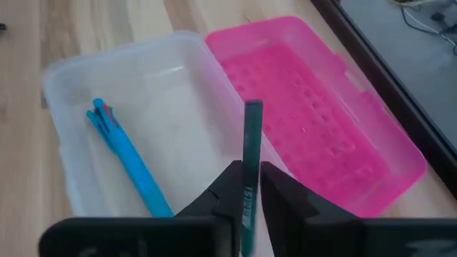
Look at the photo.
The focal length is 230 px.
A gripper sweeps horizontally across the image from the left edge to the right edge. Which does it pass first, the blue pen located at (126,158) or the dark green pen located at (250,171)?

the blue pen

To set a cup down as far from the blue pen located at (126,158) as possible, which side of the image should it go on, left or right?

right

